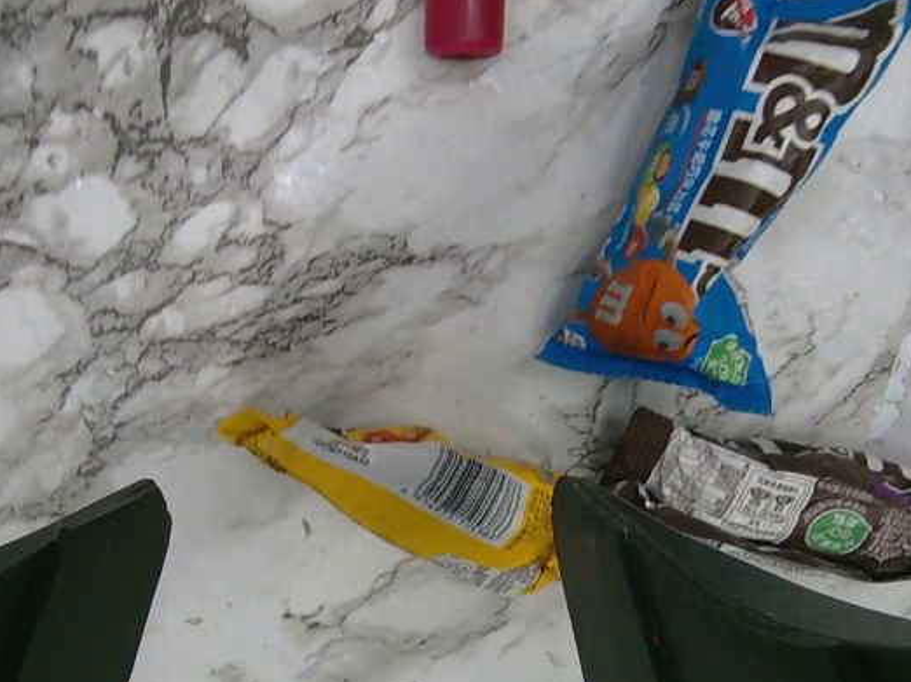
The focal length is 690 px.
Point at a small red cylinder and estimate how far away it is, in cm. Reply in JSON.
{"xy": [465, 11], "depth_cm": 16.6}
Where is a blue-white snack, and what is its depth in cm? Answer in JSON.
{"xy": [779, 68], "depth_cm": 15.4}
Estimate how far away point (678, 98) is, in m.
0.17
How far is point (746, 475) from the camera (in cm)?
19.2
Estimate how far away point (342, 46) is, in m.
0.18
